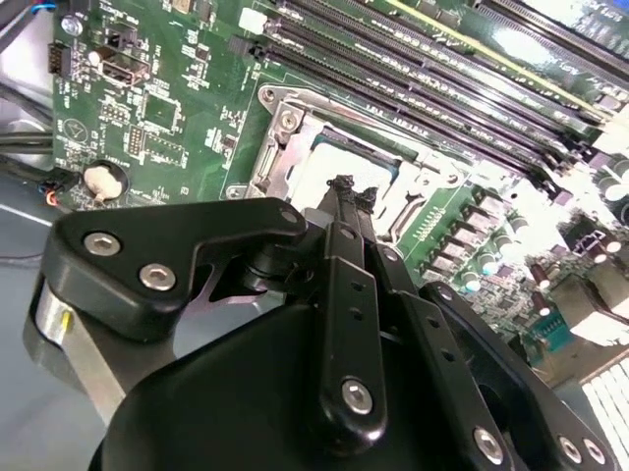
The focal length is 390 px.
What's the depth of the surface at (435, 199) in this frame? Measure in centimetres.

19.4cm.

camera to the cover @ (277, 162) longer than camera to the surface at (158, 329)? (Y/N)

Y.

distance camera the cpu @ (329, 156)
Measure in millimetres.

179mm.

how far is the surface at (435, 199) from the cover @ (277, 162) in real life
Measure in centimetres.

8.0cm.

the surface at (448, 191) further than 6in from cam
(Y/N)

Y.

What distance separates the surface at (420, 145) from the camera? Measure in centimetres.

17.7cm.

